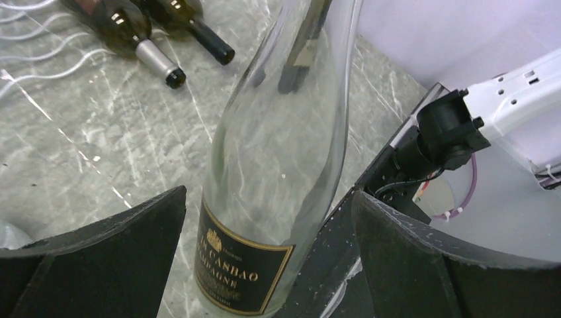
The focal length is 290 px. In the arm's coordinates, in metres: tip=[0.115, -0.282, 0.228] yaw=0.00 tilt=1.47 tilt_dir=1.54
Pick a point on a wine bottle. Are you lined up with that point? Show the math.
Wine bottle: at (120, 23)
Spot straight below the gripper: (262, 202)
Offset right in the picture ≈ -0.170 m
Offset up in the picture ≈ 0.285 m
Picture right, in the arm's axes = (cos(yaw), sin(yaw)) = (cos(0.00), sin(0.00)) = (1.000, 0.000)
Picture up, in the arm's axes = (-sin(yaw), cos(yaw)) = (0.000, 1.000)
Move = offset right × picture right + offset up × picture up = -0.170 × (1.000, 0.000) + 0.285 × (0.000, 1.000) = (-0.170, 0.285) m
Goal = tip + move = (0.115, -0.282) + (-0.170, 0.285) = (-0.055, 0.003) m
Length of the move = √((-0.170)² + 0.285²) = 0.332 m
Lined up (within 0.02 m)? 0.332 ≥ 0.02, so no
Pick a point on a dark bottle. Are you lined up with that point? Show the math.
Dark bottle: at (176, 13)
Spot straight below the gripper: (262, 202)
Offset right in the picture ≈ -0.111 m
Offset up in the picture ≈ 0.342 m
Picture right, in the arm's axes = (cos(yaw), sin(yaw)) = (cos(0.00), sin(0.00)) = (1.000, 0.000)
Picture up, in the arm's axes = (-sin(yaw), cos(yaw)) = (0.000, 1.000)
Move = offset right × picture right + offset up × picture up = -0.111 × (1.000, 0.000) + 0.342 × (0.000, 1.000) = (-0.111, 0.342) m
Goal = tip + move = (0.115, -0.282) + (-0.111, 0.342) = (0.004, 0.060) m
Length of the move = √((-0.111)² + 0.342²) = 0.360 m
Lined up (within 0.02 m)? 0.360 ≥ 0.02, so no
